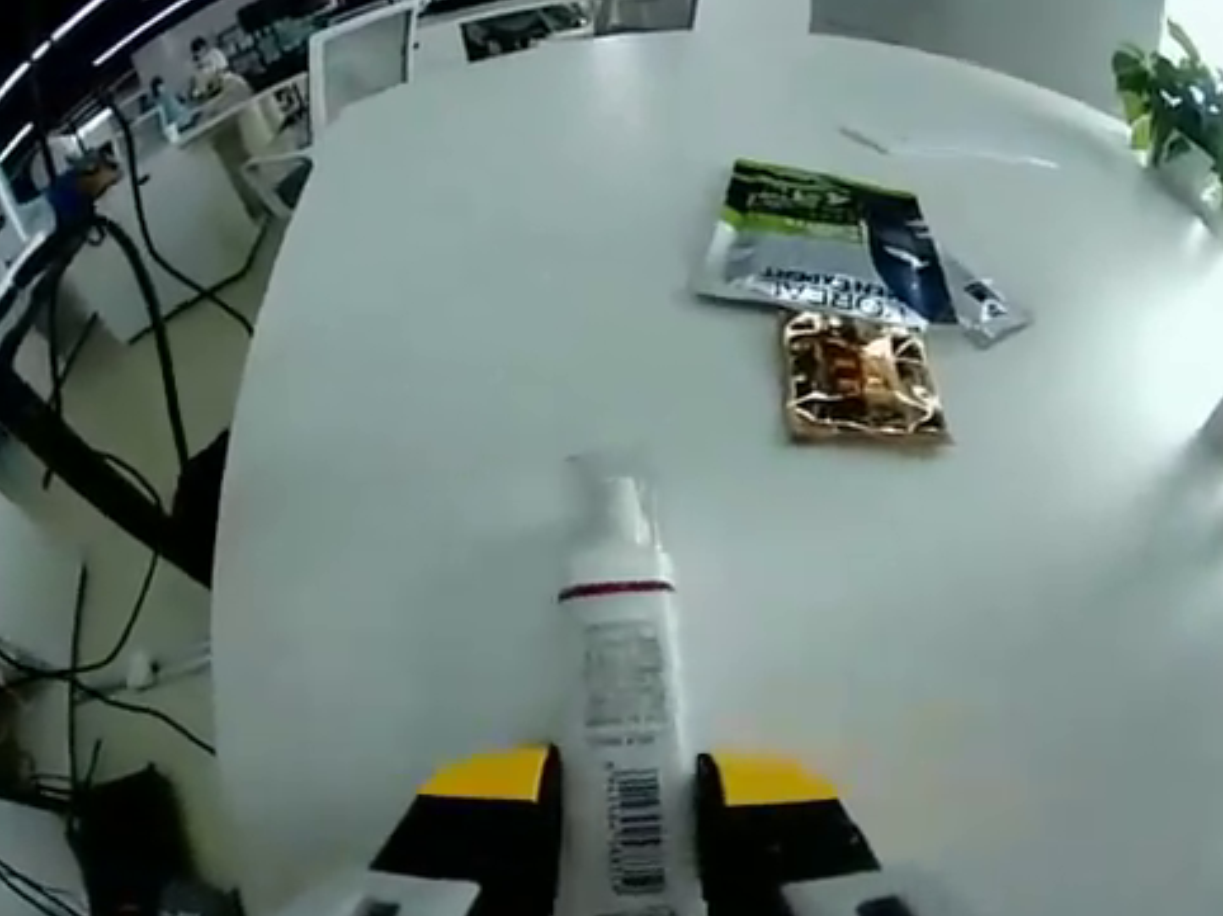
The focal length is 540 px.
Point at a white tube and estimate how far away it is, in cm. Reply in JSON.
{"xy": [622, 739], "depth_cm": 10.3}
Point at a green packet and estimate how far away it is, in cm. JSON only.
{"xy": [818, 242], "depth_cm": 22.2}
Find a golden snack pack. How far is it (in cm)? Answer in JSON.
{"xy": [861, 379], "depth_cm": 17.7}
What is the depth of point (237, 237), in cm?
168.8
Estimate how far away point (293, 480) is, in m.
0.186
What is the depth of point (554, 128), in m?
0.346
